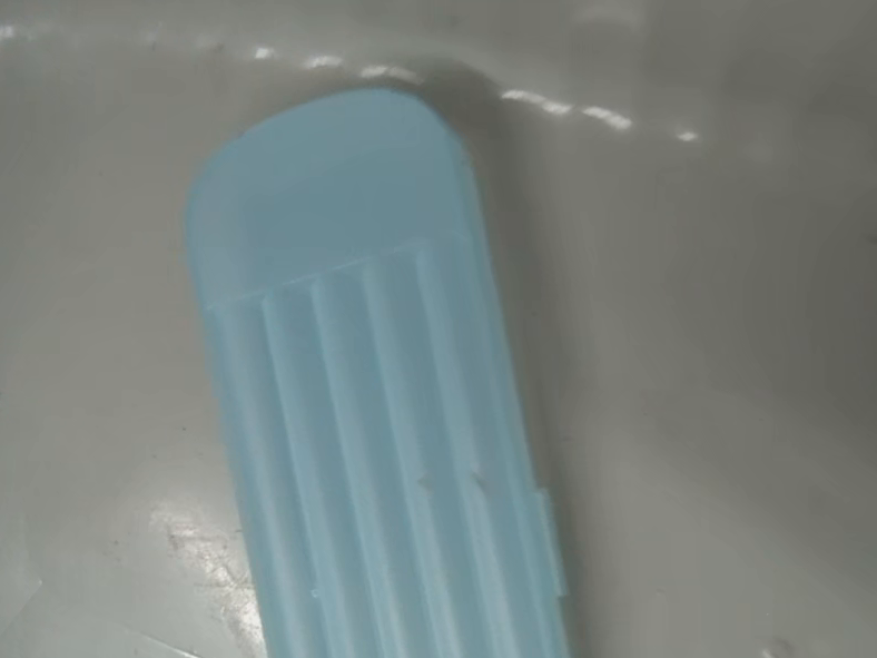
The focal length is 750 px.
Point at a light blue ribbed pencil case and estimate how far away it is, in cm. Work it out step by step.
Position in the image: (400, 544)
Opposite edges: (260, 610), (559, 550)
Size in the image = sqrt((559 - 260)^2 + (610 - 550)^2) = 305 px
Actual size: about 7.0 cm
Distance from the camera = focal length * actual size / size in the image = 750 * 7.0 / 305 = 17.2 cm
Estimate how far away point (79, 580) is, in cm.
22.1
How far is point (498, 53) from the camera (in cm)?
18.1
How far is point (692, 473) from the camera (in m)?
0.180
